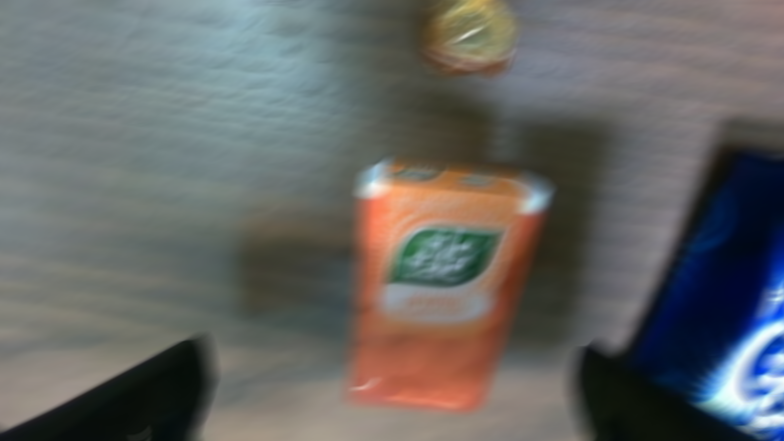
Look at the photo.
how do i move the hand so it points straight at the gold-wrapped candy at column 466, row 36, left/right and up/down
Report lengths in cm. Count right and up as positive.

(+1.5, +7.3)

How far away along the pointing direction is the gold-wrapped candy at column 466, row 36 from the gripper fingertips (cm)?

1.7

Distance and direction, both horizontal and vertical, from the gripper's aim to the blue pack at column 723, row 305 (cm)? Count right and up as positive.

(+7.5, +1.9)

